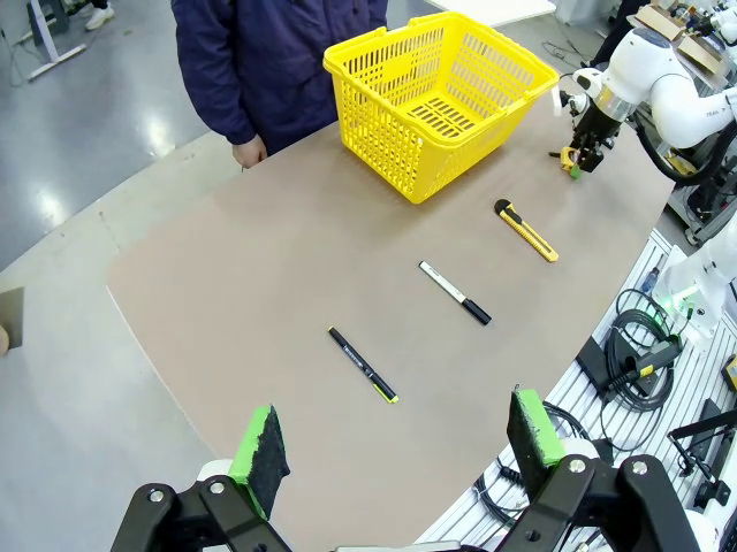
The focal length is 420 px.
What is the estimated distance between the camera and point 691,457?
0.605m

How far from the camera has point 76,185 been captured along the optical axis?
1668 millimetres

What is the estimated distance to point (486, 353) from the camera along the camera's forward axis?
580 millimetres

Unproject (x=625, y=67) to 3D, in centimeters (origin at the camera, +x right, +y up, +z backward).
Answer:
(42.4, 34.7, -52.4)

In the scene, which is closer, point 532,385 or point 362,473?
point 362,473

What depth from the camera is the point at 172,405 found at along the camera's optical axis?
128.1 centimetres

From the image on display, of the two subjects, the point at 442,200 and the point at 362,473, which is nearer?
the point at 362,473

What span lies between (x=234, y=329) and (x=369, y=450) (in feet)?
0.797

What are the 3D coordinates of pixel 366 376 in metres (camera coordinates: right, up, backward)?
(0.001, -0.130, -0.545)

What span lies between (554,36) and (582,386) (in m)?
3.486

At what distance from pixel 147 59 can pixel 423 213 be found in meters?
2.489

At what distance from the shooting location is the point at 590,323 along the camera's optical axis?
62.6 cm

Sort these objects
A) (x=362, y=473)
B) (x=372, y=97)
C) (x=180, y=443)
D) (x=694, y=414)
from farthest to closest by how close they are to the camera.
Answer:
(x=180, y=443)
(x=694, y=414)
(x=372, y=97)
(x=362, y=473)

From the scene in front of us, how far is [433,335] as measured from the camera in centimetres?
58.3

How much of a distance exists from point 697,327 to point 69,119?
296.4 cm

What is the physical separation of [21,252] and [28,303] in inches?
12.12

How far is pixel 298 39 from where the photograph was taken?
0.702m

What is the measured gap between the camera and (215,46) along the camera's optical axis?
657 mm

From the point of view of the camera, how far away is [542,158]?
79.0 centimetres

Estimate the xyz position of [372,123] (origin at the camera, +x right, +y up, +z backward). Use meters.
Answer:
(0.009, 0.231, -0.588)

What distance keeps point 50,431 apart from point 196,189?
47.07 inches

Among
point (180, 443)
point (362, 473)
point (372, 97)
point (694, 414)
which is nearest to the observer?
point (362, 473)

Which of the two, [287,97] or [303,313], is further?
[287,97]
